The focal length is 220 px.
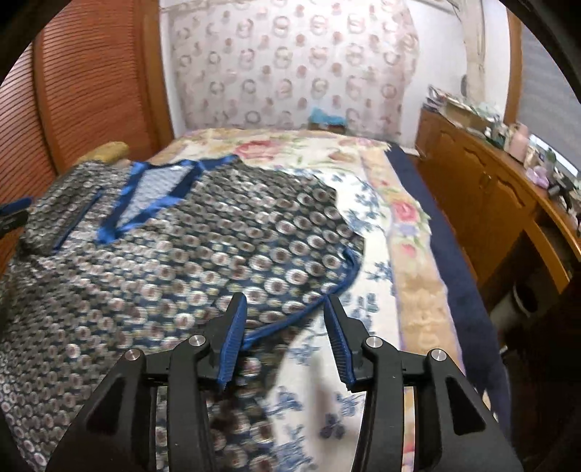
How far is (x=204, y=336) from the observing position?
0.079 meters

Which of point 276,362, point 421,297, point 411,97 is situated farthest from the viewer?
point 411,97

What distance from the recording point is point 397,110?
5.148ft

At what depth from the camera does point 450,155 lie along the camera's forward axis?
1.159 metres

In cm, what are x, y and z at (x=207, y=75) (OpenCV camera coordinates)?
(-73.1, -156.1, 159.6)

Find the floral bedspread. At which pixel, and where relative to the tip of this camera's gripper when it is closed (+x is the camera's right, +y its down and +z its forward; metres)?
(381,225), offset (0.112, -0.054, 0.115)

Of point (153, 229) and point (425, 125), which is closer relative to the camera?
point (153, 229)

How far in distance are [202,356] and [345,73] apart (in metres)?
2.112

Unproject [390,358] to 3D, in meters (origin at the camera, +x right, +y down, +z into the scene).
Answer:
(0.038, 0.042, 0.065)

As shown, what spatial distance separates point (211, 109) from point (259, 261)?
2.219m

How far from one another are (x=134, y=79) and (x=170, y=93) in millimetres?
1059

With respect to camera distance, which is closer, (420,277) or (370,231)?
(370,231)

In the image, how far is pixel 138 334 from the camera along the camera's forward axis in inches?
5.17

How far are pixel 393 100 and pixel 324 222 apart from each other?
1.991 meters

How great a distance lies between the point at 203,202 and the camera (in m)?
0.263

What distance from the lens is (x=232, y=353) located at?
0.079 metres

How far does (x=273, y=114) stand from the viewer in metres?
1.839

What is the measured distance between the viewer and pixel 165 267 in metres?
0.179
